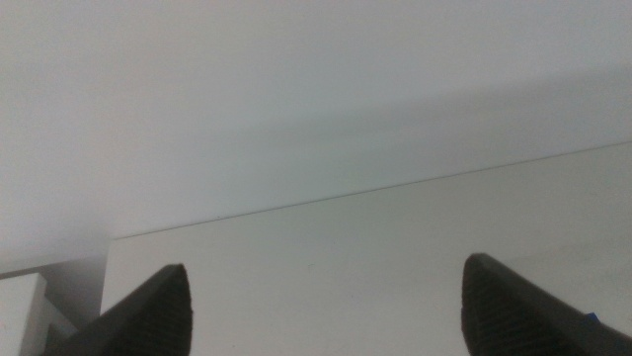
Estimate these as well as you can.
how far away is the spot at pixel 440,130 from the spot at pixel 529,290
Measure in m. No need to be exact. 0.60
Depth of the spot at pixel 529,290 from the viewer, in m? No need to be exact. 0.09
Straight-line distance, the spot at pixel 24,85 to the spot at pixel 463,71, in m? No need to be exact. 0.54
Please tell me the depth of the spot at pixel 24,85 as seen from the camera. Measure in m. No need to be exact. 0.51
